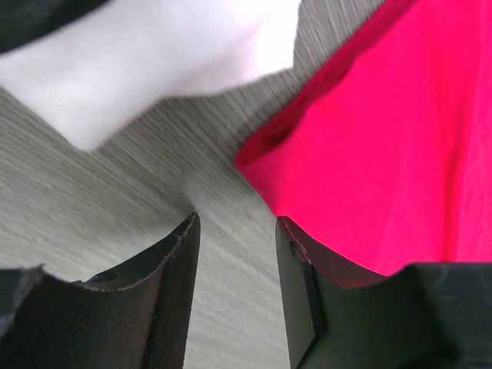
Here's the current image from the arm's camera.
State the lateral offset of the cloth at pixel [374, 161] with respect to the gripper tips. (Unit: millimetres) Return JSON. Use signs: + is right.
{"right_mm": 86}
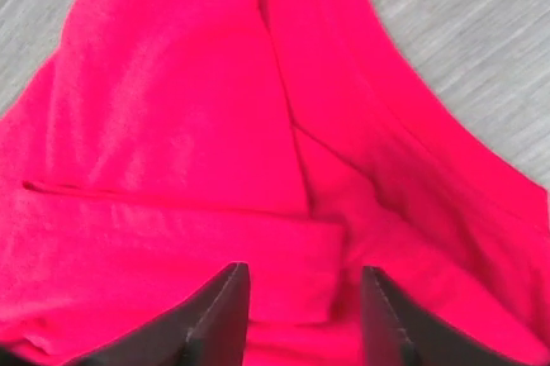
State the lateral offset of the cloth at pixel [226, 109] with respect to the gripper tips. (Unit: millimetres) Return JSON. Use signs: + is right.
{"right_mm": -34}
